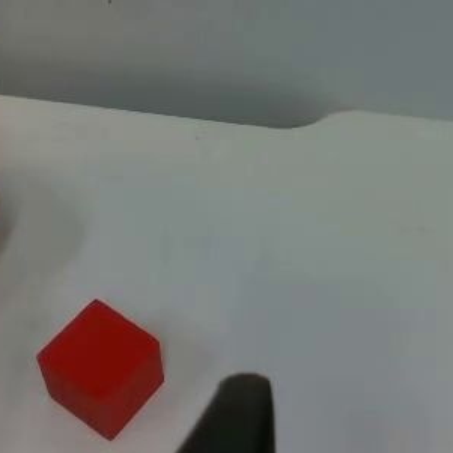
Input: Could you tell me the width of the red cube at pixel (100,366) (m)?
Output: Roughly 0.064 m.
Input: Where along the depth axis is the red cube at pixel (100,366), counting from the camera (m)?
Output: Roughly 0.509 m.
